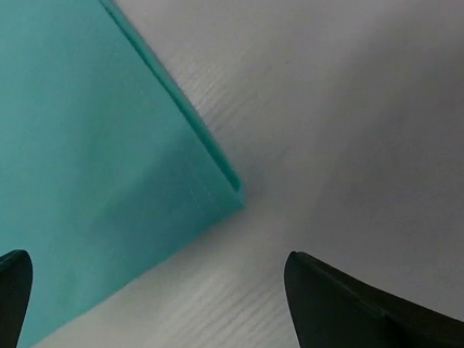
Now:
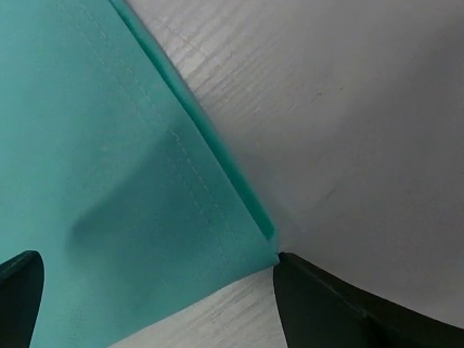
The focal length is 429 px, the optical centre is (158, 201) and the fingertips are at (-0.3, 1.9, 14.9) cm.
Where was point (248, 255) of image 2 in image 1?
[220, 205]
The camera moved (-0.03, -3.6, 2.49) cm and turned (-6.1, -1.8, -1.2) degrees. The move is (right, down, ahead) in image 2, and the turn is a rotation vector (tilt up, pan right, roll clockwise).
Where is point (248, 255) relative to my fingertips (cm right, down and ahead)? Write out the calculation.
In image 1: (220, 205)
Lens distortion: small
With the camera's turn undone = (220, 205) rotated by (6.1, 1.8, 1.2) degrees = (235, 161)
Shift in y = 161 − 255 = -94 px
Pixels from centre = 161 − 201 = -40 px
Depth = (focal length × move down − pixels from centre × move ahead) / shift = (429 × (-3.6) − (-40) × 2.49) / (-94) = (-1544.4 − (-99.6)) / (-94) = -1444.8 / (-94) = 15.4 cm
Right of the camera = (x − centre x) × depth / focal length = (248 − 158) × 15.4 / 429 = 3.2 cm
Down from the camera = (y − centre y) × depth / focal length = (255 − 201) × 15.4 / 429 = 1.9 cm
Offset = (right, down, depth) − fingertips = (3.2, 1.9, 15.4) − (-0.3, 1.9, 14.9) = (3.5, 0.0, 0.5) cm
Would the fingertips close on that exact spot? maybe
